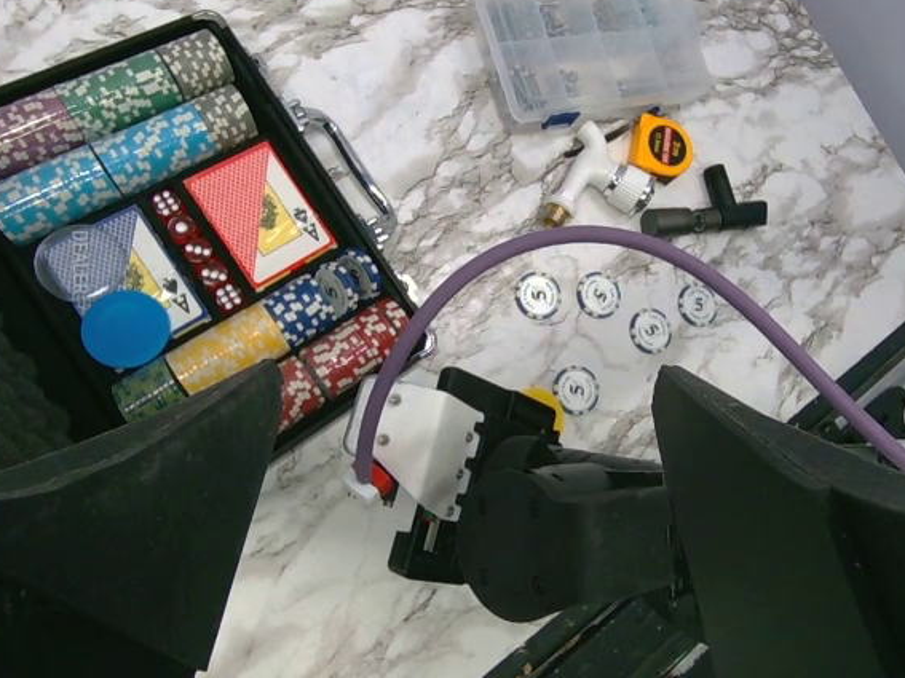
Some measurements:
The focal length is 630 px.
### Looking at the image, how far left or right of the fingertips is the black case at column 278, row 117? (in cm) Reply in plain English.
14.8 centimeters to the left to line up with the black case.

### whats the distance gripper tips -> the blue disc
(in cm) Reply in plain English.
It's 33.0 centimeters.

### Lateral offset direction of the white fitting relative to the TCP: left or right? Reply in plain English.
My answer: right.

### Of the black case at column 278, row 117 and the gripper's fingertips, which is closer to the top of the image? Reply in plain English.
The black case at column 278, row 117 is closer to the top edge than the gripper's fingertips.

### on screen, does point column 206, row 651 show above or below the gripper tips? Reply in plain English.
In the image, point column 206, row 651 is below the gripper tips.

